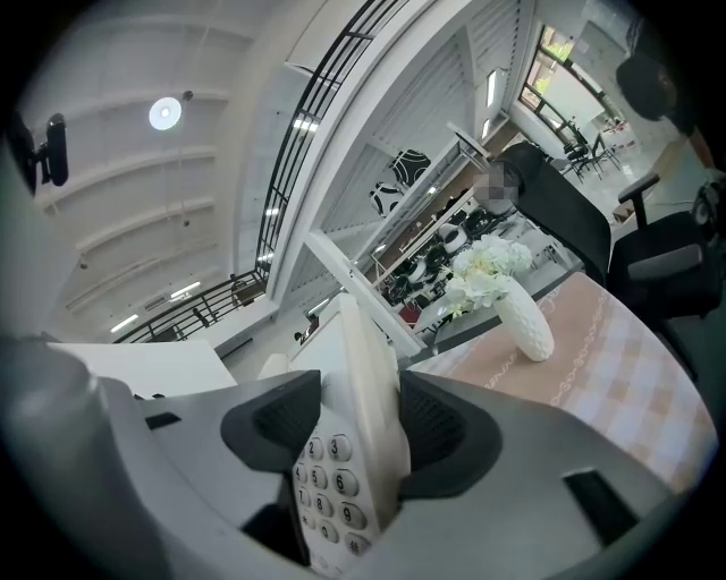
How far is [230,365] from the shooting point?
3348mm

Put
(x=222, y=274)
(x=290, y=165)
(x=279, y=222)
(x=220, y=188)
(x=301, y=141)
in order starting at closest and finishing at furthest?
(x=301, y=141) < (x=290, y=165) < (x=279, y=222) < (x=220, y=188) < (x=222, y=274)

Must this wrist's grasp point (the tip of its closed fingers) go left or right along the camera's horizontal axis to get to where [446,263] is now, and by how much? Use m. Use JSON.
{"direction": "right", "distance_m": 0.878}

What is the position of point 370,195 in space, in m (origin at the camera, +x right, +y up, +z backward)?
(0.100, 1.085, -1.863)

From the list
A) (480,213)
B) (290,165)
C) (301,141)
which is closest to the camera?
(480,213)

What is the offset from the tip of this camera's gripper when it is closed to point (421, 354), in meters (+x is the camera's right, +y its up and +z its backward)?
(0.826, -0.861, -2.093)

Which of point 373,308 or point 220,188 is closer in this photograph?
point 373,308

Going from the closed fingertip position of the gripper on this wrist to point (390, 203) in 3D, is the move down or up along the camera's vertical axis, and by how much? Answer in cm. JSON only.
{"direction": "up", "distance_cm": 99.3}

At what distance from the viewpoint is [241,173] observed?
3003 mm

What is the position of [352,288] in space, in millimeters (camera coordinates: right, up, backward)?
(-132, -7, -2335)

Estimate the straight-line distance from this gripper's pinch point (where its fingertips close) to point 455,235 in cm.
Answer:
183.2

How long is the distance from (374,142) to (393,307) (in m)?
2.136

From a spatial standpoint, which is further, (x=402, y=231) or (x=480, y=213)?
(x=402, y=231)

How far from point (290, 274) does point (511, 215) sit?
3294 millimetres

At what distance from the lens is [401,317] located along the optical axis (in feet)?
7.494

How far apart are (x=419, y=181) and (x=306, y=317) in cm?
467.9

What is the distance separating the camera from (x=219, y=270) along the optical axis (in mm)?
5817

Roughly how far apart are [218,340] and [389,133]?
475.3 cm

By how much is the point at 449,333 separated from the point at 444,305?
1.419ft

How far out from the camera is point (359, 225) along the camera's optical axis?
162.66 inches

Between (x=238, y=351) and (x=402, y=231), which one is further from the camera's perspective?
(x=402, y=231)

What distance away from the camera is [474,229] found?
1.410 meters

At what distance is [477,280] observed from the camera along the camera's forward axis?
21.3cm

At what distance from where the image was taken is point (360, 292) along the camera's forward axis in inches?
90.30

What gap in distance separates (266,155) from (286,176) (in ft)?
8.544

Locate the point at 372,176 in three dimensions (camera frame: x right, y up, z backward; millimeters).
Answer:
(193, 2004, -2747)

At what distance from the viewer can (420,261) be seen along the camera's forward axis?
1957 mm
